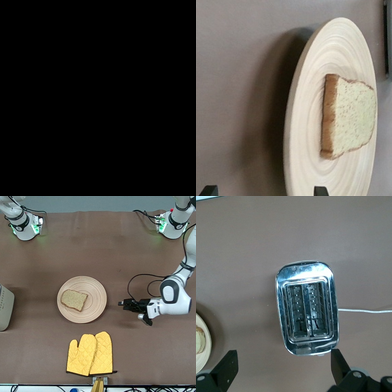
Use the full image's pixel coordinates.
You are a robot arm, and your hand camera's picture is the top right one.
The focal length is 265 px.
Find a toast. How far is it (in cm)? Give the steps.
Pixel: (348, 115)
Edge pixels: (346, 152), (351, 79)
Apparent size = √((351 − 346)² + (152 − 79)²) = 73 px
Actual size ≈ 10.9 cm
Distance = focal length × actual size ÷ apparent size = 265 × 10.9 ÷ 73 = 39.6 cm
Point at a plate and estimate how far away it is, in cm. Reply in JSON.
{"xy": [301, 147], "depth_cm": 31.1}
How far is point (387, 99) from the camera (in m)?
0.76
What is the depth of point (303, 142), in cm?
32.0
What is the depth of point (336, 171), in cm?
41.0
